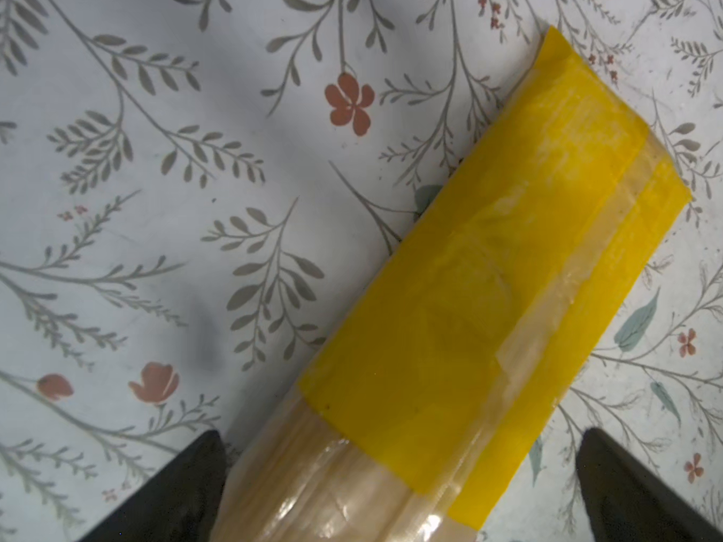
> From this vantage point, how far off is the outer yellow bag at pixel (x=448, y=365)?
0.110 m.
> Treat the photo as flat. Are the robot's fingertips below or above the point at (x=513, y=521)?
Above.
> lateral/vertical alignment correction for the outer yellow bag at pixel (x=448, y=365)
Right by 0.016 m, up by 0.008 m.
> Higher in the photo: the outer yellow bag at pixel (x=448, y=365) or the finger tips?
The outer yellow bag at pixel (x=448, y=365).
